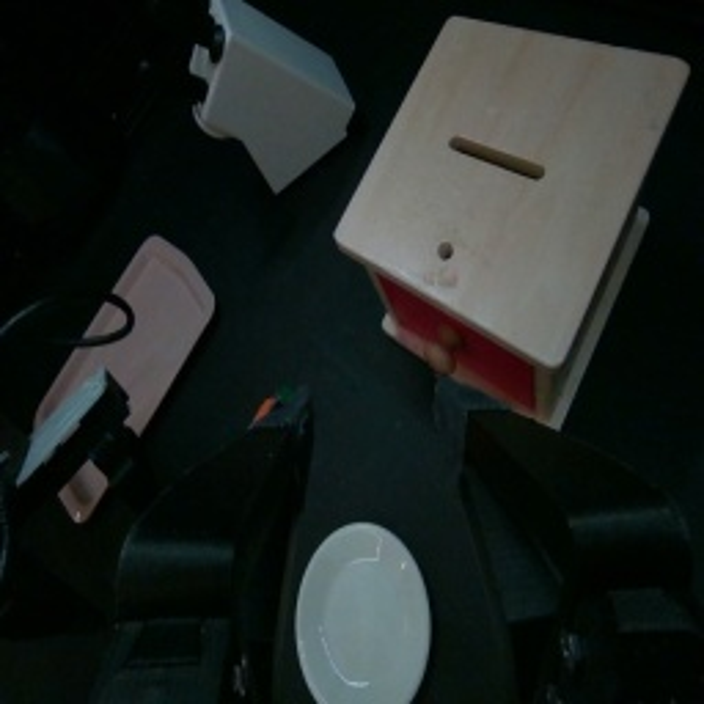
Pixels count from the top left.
| straight-line distance the spot at (567, 72) to the spot at (537, 105) (cm) | 2.2 |
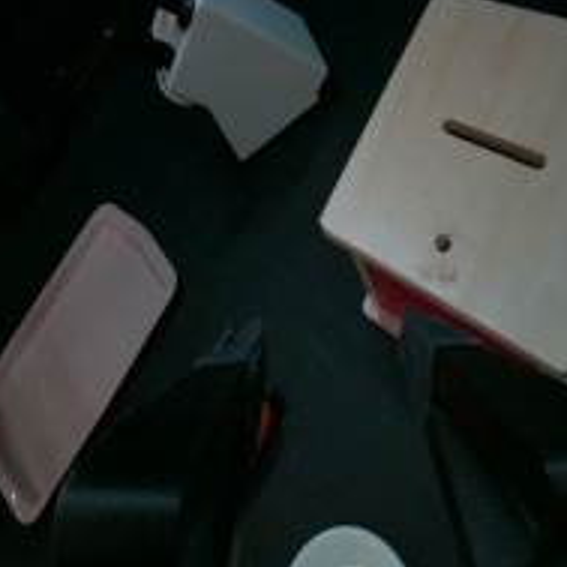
| straight-line distance the spot at (454, 55) to the spot at (406, 211) (cm) | 8.3 |
